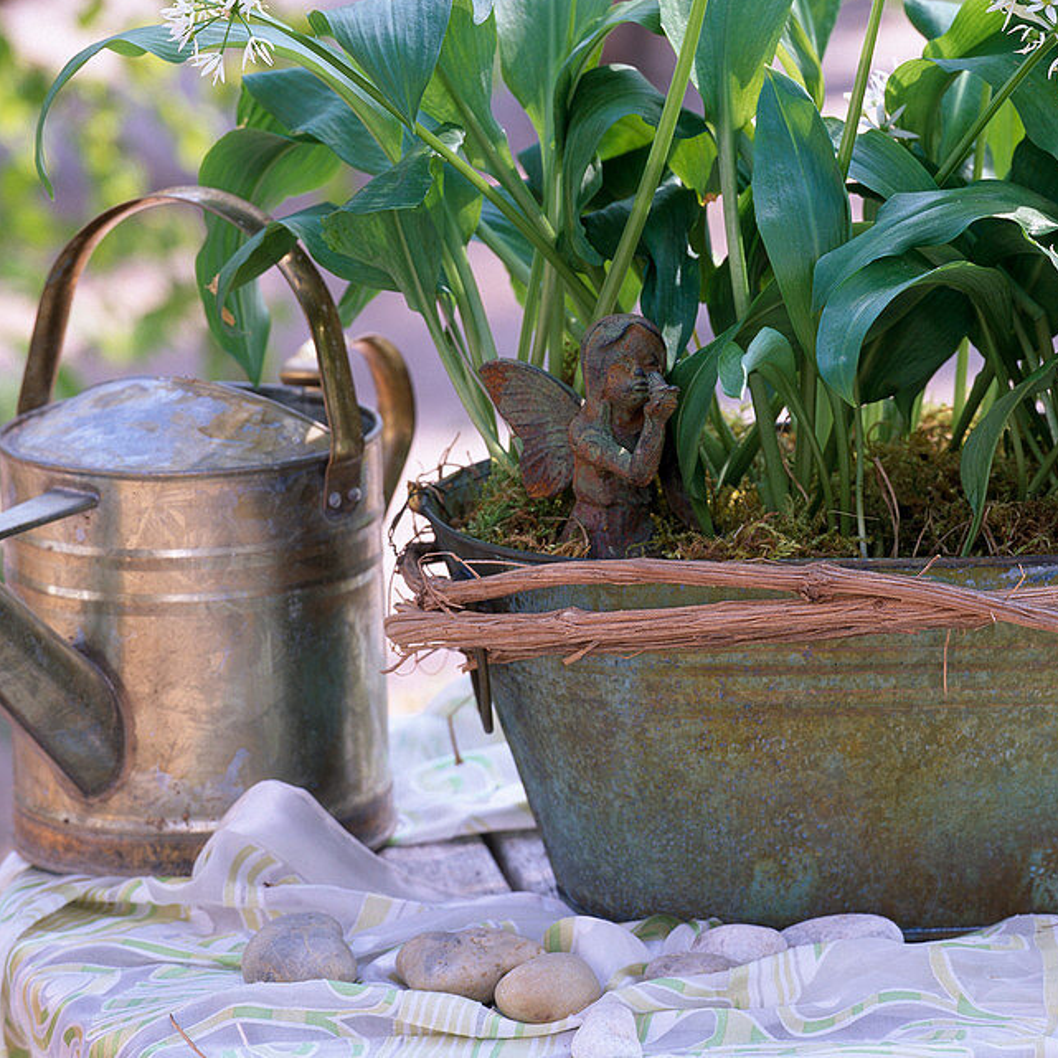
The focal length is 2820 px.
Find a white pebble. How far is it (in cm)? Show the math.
Pixel: (462, 961)
Opposite edges: (396, 969), (542, 949)
Size in pixels = sqrt((542 - 396)**2 + (969 - 949)**2) = 147 px
Actual size ~ 5.2 cm
Distance = focal length * actual size / size in pixels = 2820 * 5.2 / 147 = 99.8 cm
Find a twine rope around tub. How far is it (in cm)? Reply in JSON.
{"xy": [931, 606], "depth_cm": 96.0}
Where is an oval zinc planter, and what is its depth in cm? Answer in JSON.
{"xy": [958, 753], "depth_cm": 100.7}
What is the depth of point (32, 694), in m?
1.046
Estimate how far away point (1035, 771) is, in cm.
101.2
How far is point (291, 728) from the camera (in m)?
1.092
